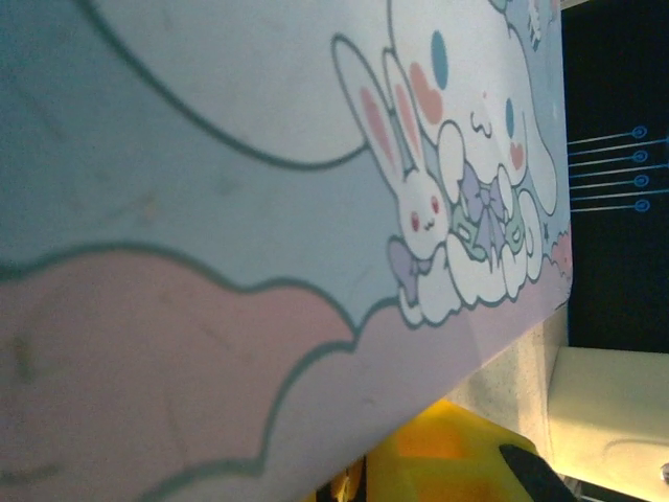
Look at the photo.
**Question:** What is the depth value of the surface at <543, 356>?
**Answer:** 44.2 centimetres

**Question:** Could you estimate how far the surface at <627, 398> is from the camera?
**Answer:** 41.9 centimetres

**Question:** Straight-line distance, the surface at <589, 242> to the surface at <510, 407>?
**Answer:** 40.4 centimetres

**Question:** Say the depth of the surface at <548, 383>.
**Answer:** 45.6 centimetres

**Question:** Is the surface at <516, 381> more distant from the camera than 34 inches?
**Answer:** no

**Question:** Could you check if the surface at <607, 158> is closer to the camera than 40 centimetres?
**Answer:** no

